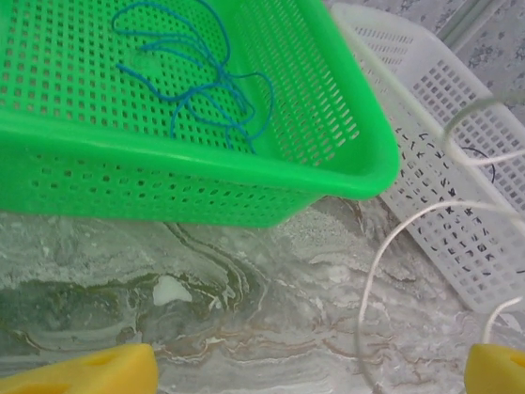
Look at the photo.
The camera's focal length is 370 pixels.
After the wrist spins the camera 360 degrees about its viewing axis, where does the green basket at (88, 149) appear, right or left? Left
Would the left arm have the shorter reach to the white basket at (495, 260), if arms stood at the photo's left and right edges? No
